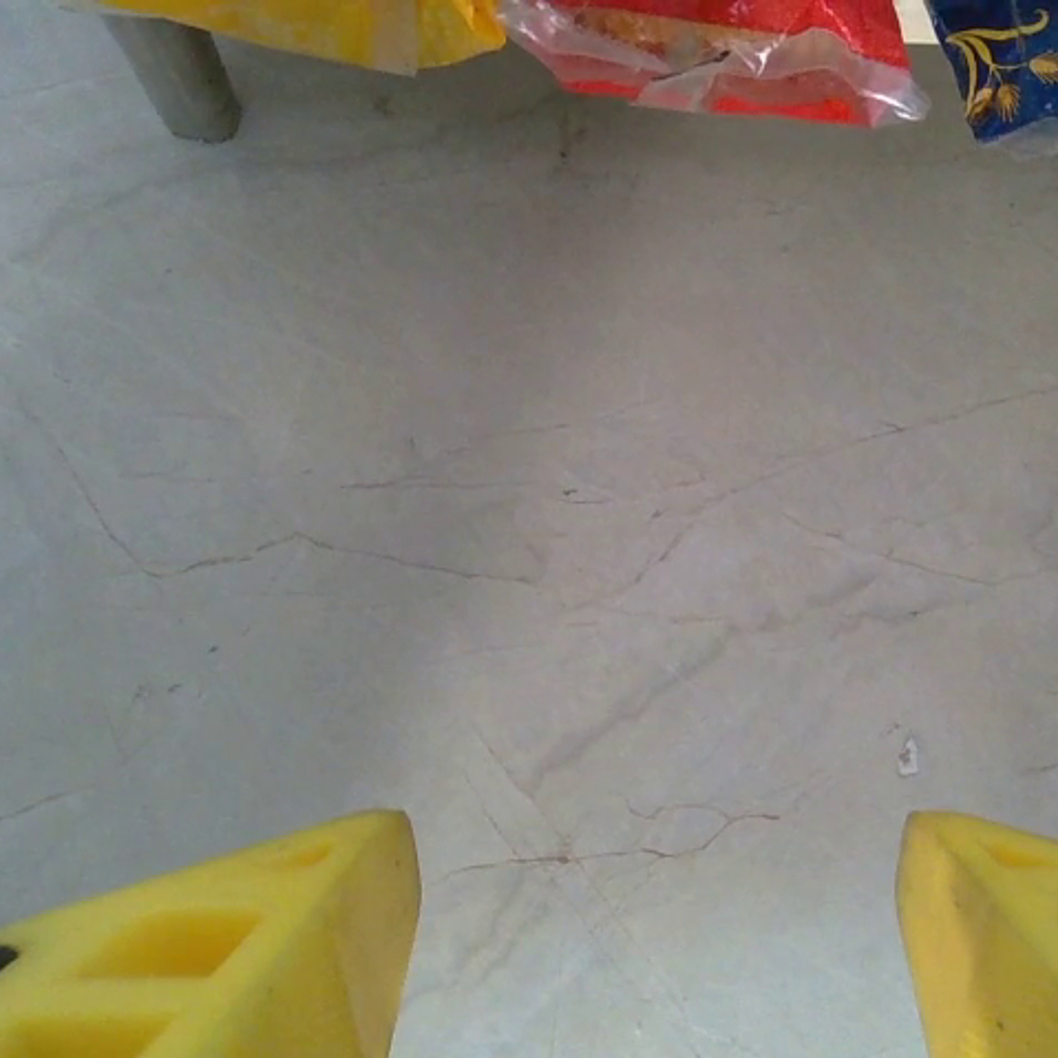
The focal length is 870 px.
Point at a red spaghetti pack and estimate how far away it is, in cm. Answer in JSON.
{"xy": [820, 60], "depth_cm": 17.8}
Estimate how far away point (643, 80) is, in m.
0.177
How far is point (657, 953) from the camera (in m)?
0.194
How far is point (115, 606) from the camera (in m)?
0.205
